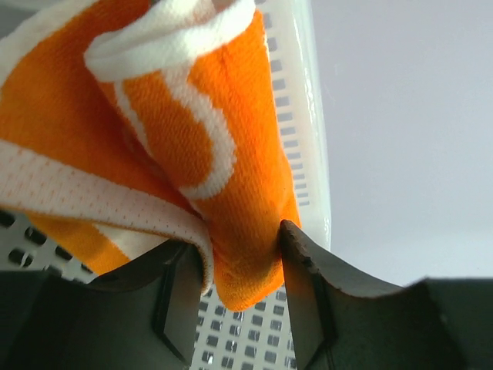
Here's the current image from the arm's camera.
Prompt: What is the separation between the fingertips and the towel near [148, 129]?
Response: The straight-line distance between the gripper tips and the towel is 3.0 inches.

